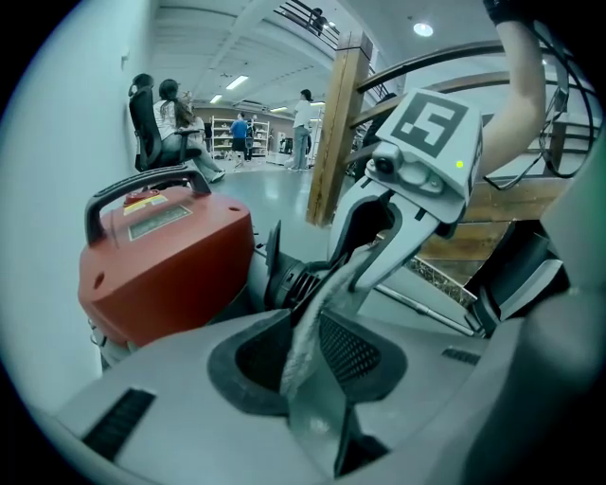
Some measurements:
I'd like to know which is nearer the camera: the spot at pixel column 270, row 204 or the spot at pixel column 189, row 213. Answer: The spot at pixel column 189, row 213
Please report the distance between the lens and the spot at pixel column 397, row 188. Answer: 11.7 cm
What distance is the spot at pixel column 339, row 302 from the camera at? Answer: 11.8 cm
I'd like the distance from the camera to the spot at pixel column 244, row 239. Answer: 12.2 cm
